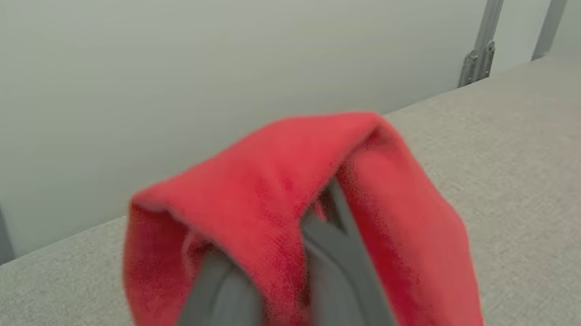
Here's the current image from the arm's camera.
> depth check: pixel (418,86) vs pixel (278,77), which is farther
pixel (418,86)
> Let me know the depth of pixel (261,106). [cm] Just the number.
75.0
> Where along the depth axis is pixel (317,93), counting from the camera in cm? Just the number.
82.0
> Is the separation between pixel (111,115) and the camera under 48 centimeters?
Nope
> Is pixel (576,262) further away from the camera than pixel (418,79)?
Nope
